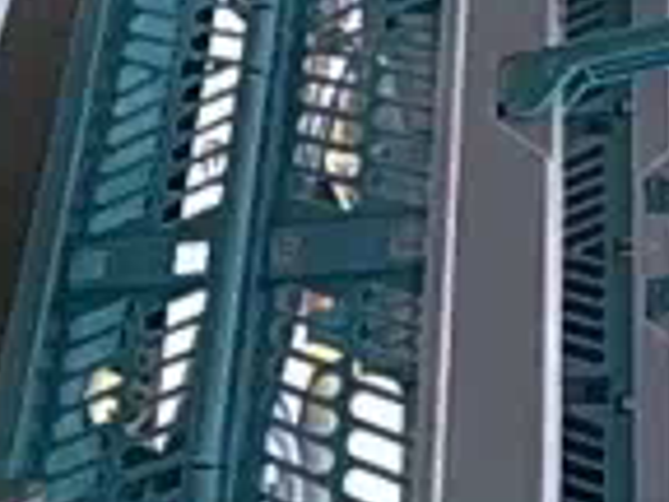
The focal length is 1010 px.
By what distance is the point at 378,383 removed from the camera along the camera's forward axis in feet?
0.905

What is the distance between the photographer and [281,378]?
0.882 feet

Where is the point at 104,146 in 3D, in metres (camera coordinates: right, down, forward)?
(-0.067, -0.032, 0.312)

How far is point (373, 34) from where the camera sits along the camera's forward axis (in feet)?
1.002

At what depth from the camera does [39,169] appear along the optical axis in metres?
0.334

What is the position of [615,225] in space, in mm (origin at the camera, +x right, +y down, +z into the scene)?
(114, -10, 399)

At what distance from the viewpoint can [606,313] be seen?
0.390m

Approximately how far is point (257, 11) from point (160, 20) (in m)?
0.051

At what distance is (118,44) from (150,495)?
0.142 meters

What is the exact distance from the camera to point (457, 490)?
8.45 inches

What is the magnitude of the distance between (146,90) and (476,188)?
132mm

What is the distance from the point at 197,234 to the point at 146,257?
17mm

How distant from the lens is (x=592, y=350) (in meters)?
0.387

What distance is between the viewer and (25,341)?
0.948ft

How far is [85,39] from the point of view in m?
0.324

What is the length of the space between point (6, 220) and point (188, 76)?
0.229 feet

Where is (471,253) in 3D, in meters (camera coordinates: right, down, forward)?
(0.032, 0.000, 0.230)

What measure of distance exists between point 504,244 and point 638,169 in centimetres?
20.2
